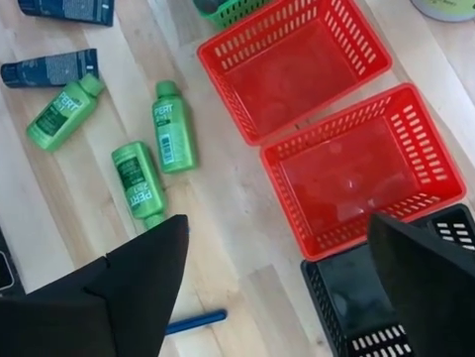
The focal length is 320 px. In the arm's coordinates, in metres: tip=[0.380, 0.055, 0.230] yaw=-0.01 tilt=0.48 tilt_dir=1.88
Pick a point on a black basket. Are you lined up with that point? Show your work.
Black basket: at (365, 288)
Spot straight below the gripper: (299, 216)
Gap right in the picture: about 0.067 m
Gap up in the picture: about -0.073 m
Picture right, in the arm's axes = (cos(yaw), sin(yaw)) = (cos(-0.01), sin(-0.01)) = (1.000, -0.010)
Picture up, in the arm's axes = (-sin(yaw), cos(yaw)) = (0.010, 1.000)
Move = gap right * picture right + gap up * picture up = 0.067 * (1.000, -0.010) + (-0.073) * (0.010, 1.000) = (0.066, -0.074) m
New position = tip + move = (0.380, 0.055) + (0.066, -0.074) = (0.446, -0.019) m
Length of the move = sqrt(0.066^2 + (-0.074)^2) = 0.099 m
Lined up (within 0.02 m)? 0.099 >= 0.02, so no
